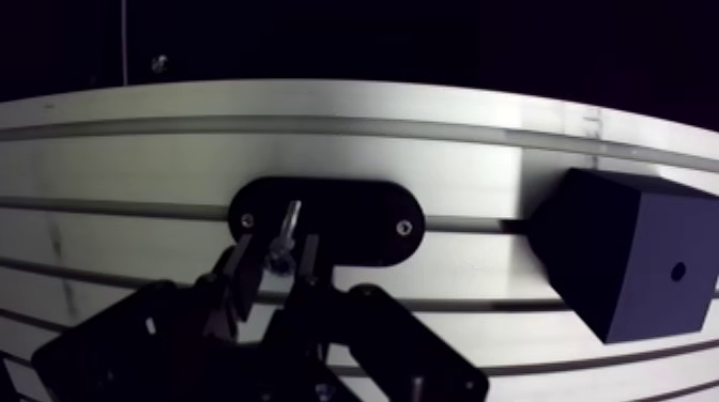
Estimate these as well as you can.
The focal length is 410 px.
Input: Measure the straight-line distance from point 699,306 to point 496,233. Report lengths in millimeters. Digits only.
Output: 128
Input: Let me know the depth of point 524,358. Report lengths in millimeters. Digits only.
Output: 243
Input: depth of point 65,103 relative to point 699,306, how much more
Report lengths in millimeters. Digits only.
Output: 50
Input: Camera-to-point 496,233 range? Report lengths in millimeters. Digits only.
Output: 224
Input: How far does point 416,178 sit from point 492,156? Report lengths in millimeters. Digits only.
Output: 43
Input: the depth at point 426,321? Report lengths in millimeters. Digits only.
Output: 237
